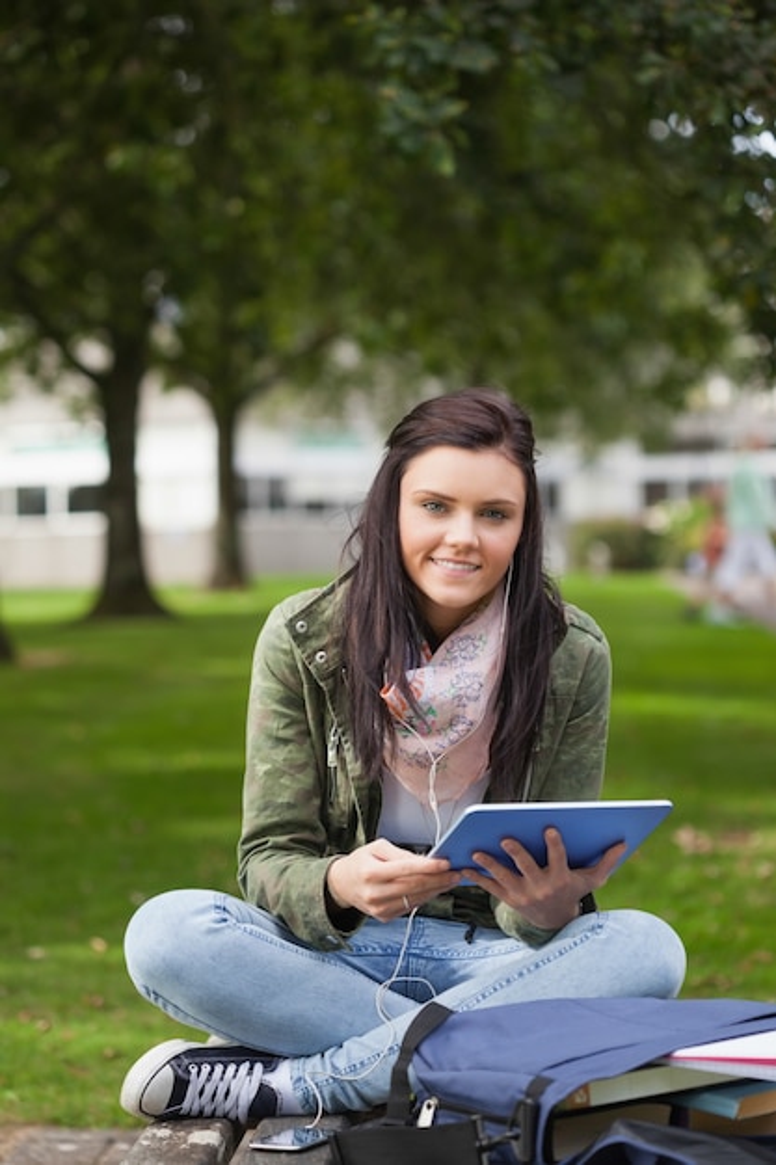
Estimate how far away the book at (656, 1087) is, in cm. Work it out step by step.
Edge pixels: (560, 1109), (730, 1075)
True size ≈ 26.6 cm
Size in the image = √((730 - 560)² + (1109 - 1075)²) = 173 px
Focal length ≈ 1990 px
Depth = focal length × true size / size in the image = 1990 × 26.6 / 173 = 306.0 cm
